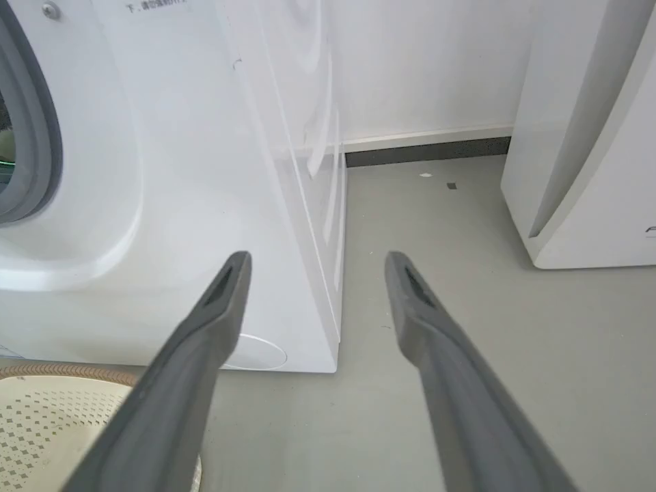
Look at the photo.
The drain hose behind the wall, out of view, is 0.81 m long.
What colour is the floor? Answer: The floor is grey.
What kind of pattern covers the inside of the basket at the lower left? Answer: Small perforated holes
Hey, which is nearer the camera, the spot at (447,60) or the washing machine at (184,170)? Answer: the washing machine at (184,170)
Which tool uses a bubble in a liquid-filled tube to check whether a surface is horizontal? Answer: A spirit level
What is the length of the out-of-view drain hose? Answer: 0.81 m
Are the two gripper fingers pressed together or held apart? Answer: The gripper fingers are held apart.
